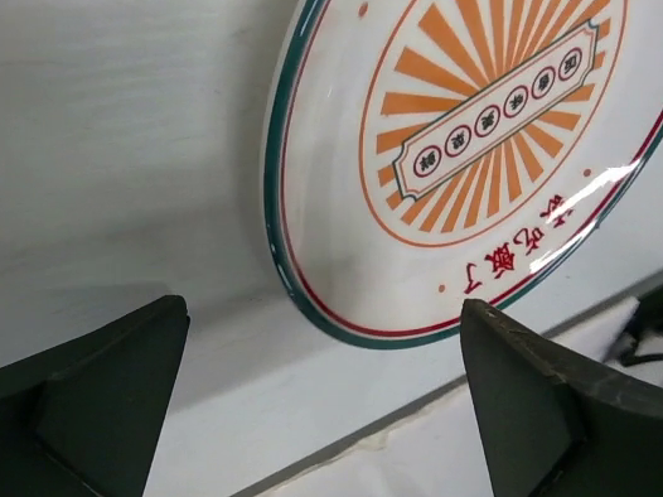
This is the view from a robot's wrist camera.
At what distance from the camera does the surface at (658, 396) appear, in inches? 2.9 in
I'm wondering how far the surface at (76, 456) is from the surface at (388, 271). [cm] 14.4 cm
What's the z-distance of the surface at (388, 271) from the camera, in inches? 8.3 in
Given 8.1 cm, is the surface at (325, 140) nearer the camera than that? no
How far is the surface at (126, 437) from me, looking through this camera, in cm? 11.0 cm
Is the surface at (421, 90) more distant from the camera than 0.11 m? yes
